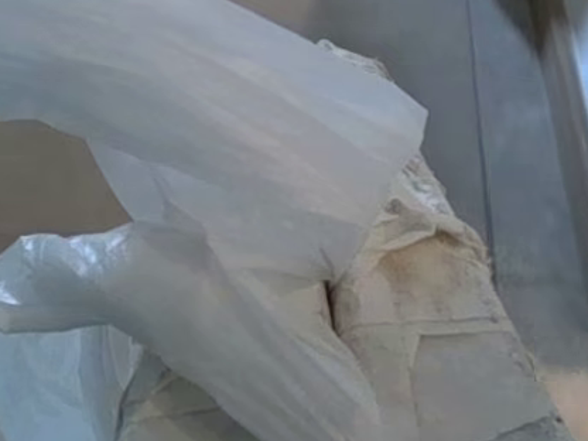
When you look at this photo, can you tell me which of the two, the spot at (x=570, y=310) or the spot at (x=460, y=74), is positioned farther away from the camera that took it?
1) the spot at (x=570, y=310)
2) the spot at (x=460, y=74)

2

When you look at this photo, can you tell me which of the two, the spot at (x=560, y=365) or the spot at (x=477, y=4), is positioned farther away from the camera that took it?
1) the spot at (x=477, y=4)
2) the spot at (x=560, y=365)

1

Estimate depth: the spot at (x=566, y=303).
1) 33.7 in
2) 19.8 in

1

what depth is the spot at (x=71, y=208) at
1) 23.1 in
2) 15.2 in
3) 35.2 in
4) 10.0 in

3

